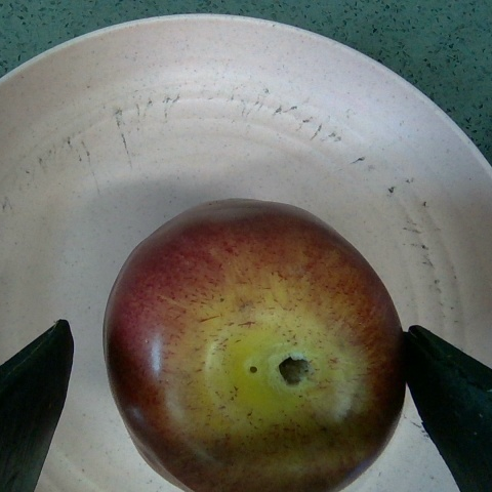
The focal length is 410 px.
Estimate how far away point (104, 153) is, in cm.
16.6
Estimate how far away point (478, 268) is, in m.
0.151
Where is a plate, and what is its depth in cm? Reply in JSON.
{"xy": [150, 118], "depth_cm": 17.1}
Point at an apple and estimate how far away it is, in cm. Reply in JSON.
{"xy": [252, 330], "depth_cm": 8.2}
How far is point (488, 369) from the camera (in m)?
0.081
